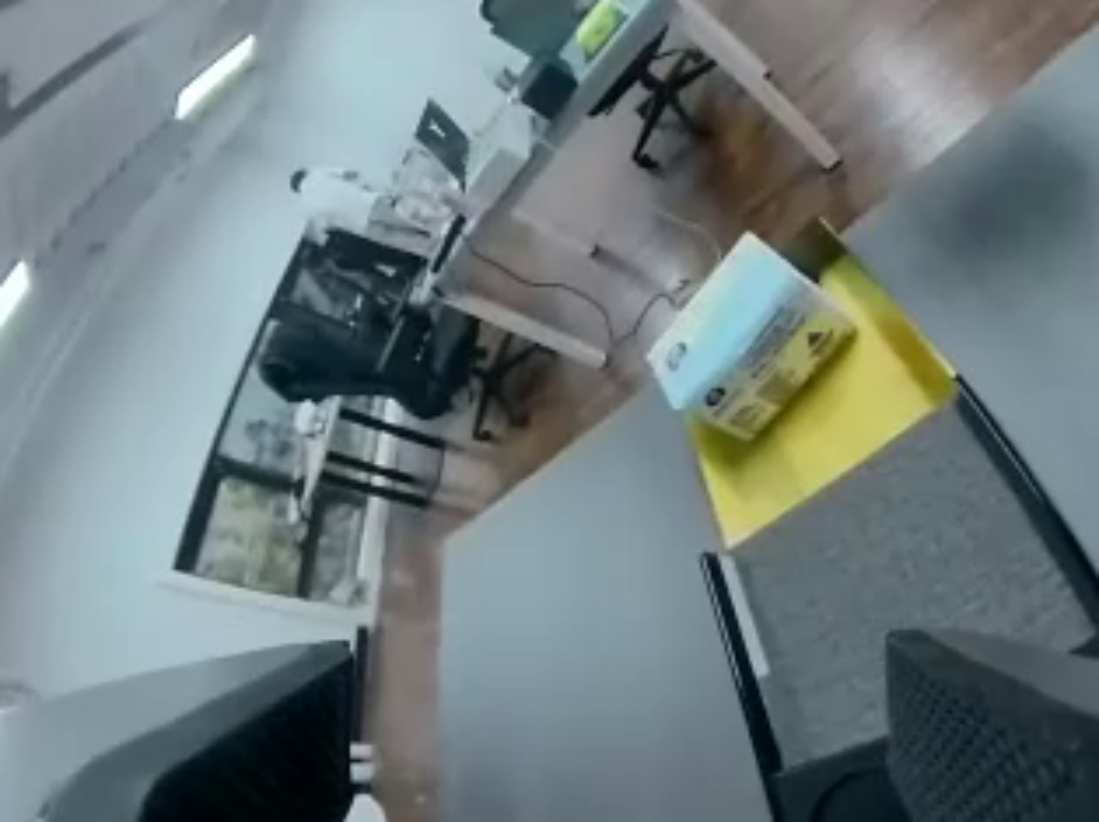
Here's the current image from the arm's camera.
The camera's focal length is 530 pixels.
Teleop here, how wide is the tissue box at (743,337) so I can set the jaws? I'd estimate 12.7 cm.
Checking: how far is the tissue box at (743,337) from my camera right now? The camera is 35.5 cm from the tissue box at (743,337).
